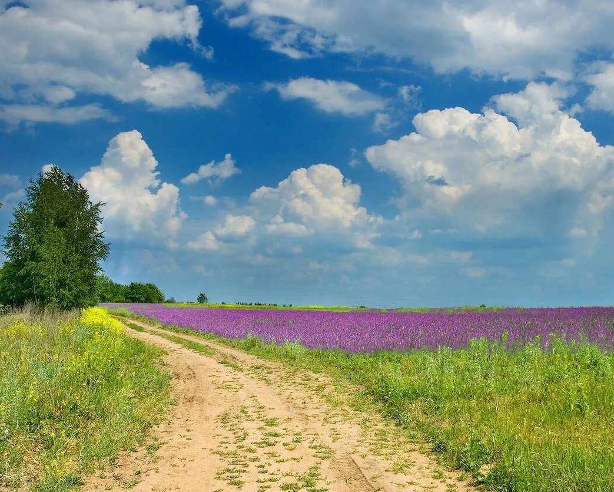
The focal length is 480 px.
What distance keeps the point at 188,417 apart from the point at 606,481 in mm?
8130

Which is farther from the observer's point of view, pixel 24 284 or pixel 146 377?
pixel 24 284

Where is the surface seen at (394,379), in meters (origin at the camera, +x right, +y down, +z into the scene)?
(2.17, 3.29, 11.86)

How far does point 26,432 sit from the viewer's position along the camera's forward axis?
809cm

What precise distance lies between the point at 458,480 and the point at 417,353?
9.42 metres

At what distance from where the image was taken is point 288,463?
7.61 metres

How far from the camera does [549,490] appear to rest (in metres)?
5.55

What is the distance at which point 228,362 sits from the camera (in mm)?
17904

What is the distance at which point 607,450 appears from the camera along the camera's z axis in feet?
20.6

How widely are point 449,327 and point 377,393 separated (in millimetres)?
10852

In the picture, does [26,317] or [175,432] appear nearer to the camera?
[175,432]

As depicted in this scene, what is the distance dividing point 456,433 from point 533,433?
1.20 m

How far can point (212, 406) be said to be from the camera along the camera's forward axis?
456 inches

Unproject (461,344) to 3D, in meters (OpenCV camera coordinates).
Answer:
(5.43, 3.47, 16.71)

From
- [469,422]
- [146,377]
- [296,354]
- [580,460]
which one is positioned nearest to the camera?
[580,460]

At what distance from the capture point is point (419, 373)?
12420mm

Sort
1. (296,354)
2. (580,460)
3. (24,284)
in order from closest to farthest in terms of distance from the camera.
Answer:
(580,460), (296,354), (24,284)

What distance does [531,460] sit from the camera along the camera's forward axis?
246 inches

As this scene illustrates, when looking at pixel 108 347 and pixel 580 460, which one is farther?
pixel 108 347

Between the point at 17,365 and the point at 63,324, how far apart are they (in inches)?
442

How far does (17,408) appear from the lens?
27.0 ft

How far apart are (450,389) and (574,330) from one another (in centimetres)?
1166

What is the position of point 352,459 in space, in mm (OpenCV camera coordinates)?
(715, 3350, 7578)
